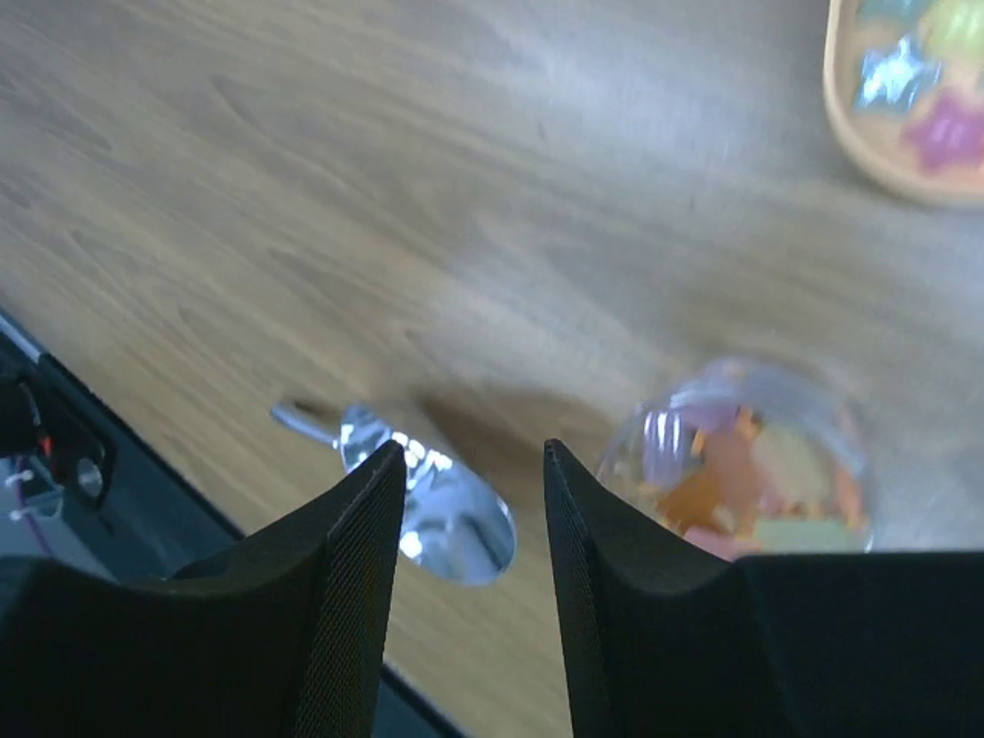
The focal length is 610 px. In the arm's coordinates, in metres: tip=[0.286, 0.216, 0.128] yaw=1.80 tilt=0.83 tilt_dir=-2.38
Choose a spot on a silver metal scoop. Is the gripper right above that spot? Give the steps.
Silver metal scoop: pixel (458, 529)
Where the gripper would land: (619, 374)
Error right in the picture ≈ -0.042 m
Error up in the picture ≈ -0.053 m
Picture right, in the arm's axes = (cos(yaw), sin(yaw)) = (cos(1.80), sin(1.80)) = (-0.227, 0.974)
Picture up, in the arm's axes = (-sin(yaw), cos(yaw)) = (-0.974, -0.227)
Move = error right × picture right + error up × picture up = -0.042 × (-0.227, 0.974) + (-0.053) × (-0.974, -0.227) = (0.061, -0.029) m
Goal = tip + move = (0.286, 0.216) + (0.061, -0.029) = (0.347, 0.187) m
Length of the move = √(0.061² + (-0.029)²) = 0.068 m
Lined up (within 0.02 m)? 0.068 ≥ 0.02, so no
